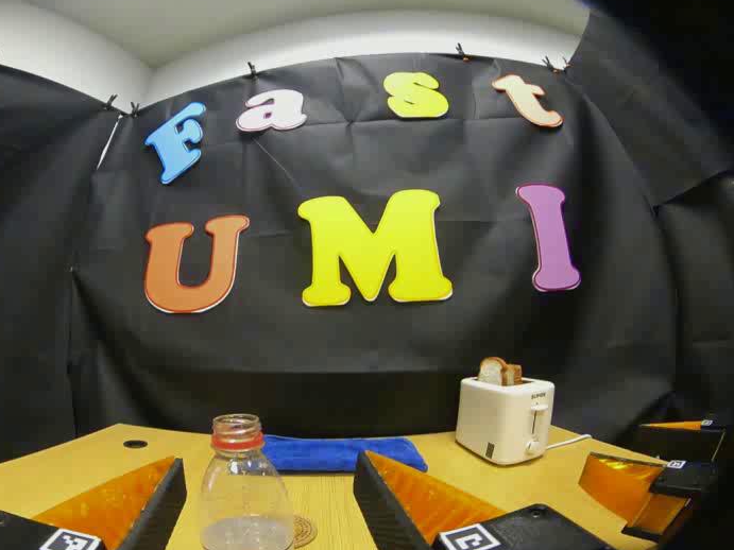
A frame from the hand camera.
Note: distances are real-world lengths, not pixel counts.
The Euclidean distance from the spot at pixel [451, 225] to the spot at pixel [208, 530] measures 799 millimeters.
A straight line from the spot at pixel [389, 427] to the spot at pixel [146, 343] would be 602 millimeters long.
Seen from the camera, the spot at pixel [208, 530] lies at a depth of 116 millimeters.
